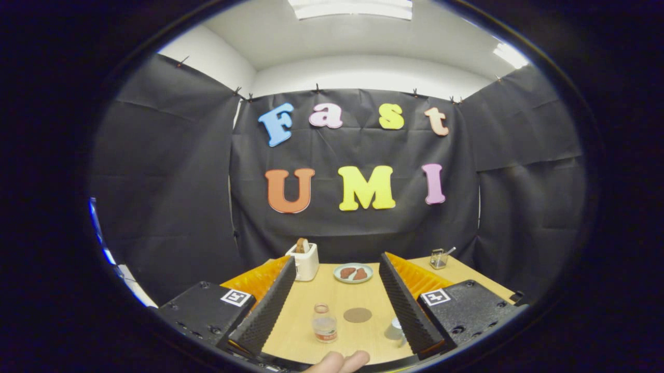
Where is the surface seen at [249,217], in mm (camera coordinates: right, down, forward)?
(-555, 176, 971)

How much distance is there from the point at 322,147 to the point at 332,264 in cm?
81.1

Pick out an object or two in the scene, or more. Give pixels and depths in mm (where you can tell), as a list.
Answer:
- counter (295, 331)
- coaster (357, 315): 421 mm
- bottle (324, 323)

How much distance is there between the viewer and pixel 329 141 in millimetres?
1011

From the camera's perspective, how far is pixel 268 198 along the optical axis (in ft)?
3.230

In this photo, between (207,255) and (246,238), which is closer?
(207,255)

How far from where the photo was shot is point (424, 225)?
3.186 feet

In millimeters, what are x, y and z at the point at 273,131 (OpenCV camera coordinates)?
(-424, -470, 1012)

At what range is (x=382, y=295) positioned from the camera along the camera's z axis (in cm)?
54.4

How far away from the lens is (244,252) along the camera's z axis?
3.192 ft

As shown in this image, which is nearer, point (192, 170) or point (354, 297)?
point (354, 297)

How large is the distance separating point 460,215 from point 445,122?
82.5cm

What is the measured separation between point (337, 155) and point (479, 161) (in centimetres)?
109.0

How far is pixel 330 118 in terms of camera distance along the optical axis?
1.021m

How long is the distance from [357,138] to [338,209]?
52.1 centimetres

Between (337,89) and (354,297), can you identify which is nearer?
(354,297)

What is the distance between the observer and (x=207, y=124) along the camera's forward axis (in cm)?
71.5

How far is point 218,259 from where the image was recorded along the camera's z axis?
30.11 inches
